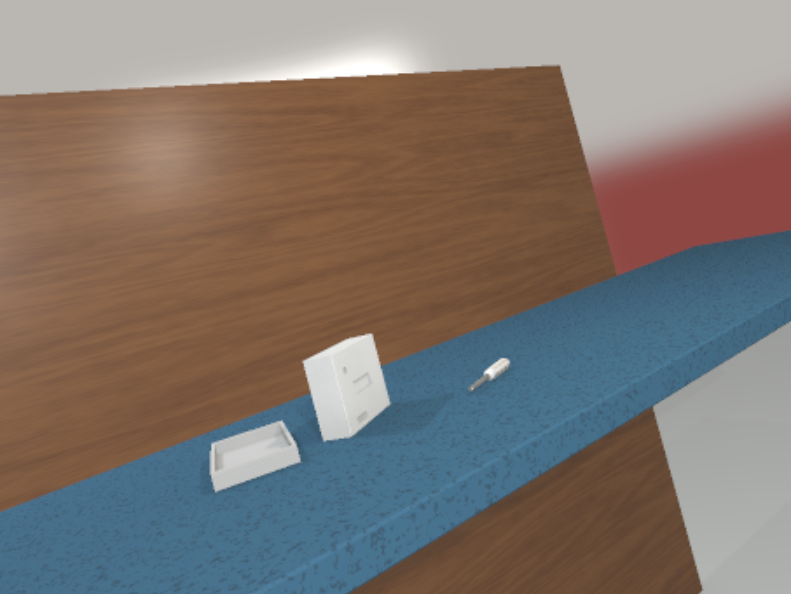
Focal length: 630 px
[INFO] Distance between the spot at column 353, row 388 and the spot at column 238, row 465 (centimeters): 13.9
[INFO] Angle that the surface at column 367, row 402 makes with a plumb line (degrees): 0
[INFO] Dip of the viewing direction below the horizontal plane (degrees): 4
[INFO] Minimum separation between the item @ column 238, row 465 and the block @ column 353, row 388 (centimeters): 3.0
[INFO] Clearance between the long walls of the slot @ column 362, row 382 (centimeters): 1.4
